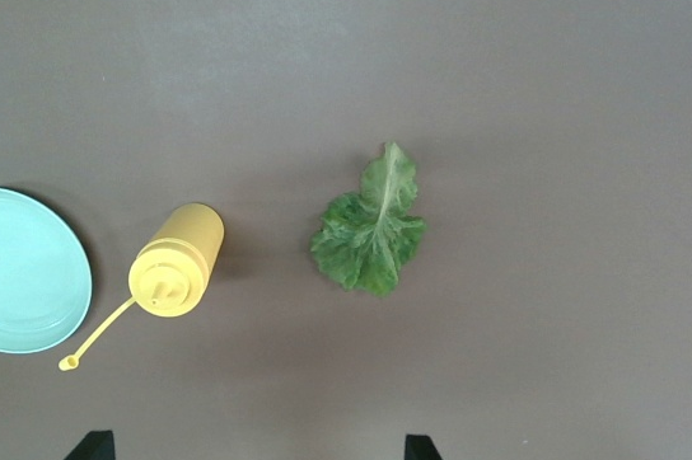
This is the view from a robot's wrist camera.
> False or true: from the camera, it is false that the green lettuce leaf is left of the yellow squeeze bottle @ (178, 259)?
True
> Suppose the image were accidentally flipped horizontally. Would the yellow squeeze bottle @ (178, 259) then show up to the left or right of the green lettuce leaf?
Right
